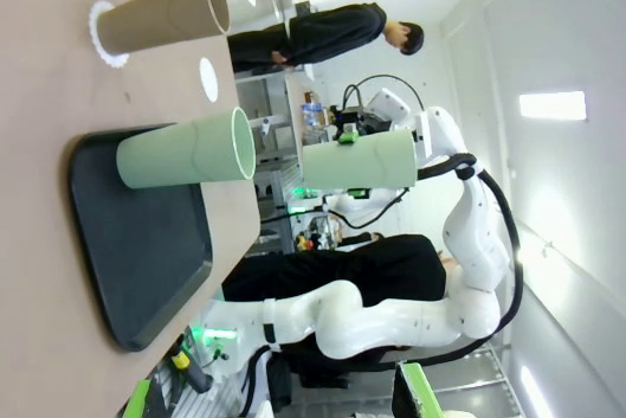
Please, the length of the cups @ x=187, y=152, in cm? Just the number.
17
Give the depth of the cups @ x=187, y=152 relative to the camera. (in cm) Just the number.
48
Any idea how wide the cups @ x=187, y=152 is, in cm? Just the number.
7
